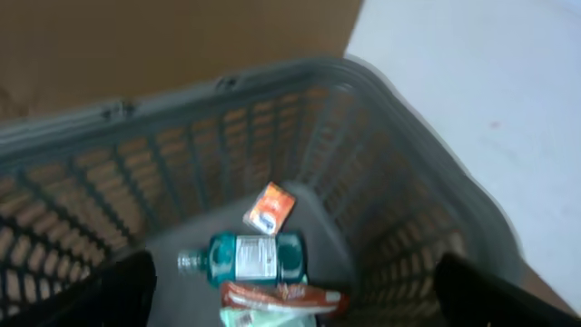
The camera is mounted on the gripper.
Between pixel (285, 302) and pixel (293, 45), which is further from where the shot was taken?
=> Pixel (293, 45).
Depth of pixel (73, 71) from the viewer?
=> Approximately 41.4 centimetres.
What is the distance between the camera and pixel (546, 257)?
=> Approximately 51.5 centimetres.
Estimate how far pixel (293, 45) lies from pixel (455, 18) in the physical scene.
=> Approximately 29.3 centimetres.
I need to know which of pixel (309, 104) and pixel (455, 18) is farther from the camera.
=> Pixel (455, 18).
